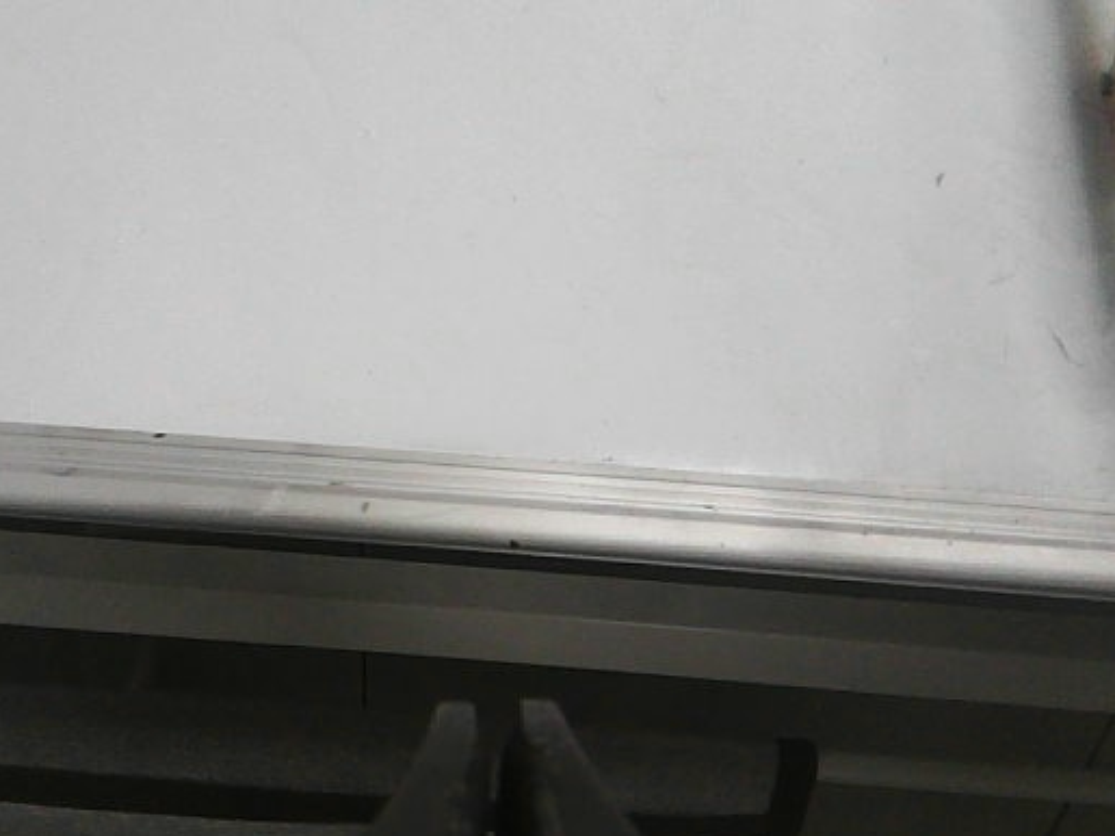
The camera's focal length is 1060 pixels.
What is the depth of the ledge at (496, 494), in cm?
24.7
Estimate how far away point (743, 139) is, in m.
0.238
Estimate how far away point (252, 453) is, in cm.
24.1
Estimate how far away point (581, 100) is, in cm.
23.9
